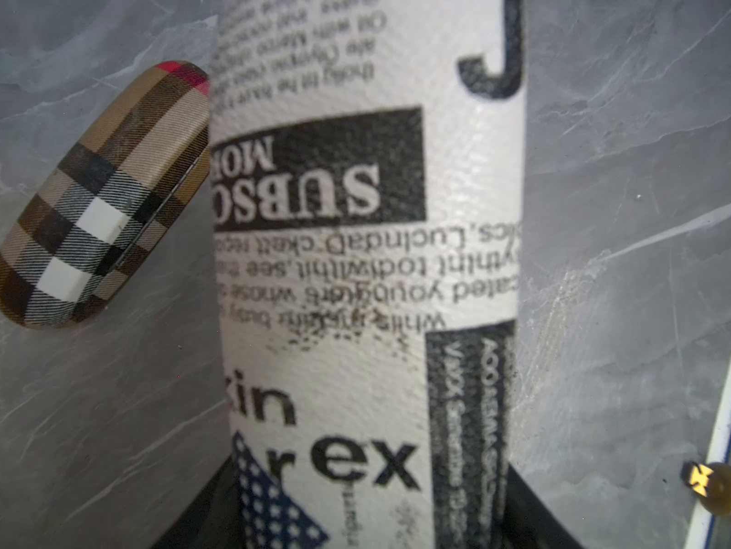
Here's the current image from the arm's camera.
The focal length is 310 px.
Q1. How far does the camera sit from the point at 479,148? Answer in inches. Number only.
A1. 2.0

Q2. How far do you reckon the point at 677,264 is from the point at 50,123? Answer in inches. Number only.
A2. 16.1

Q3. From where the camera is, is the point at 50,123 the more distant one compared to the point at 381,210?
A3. yes

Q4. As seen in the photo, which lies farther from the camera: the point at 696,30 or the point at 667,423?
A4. point at 696,30

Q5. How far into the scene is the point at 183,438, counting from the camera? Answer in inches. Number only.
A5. 6.7

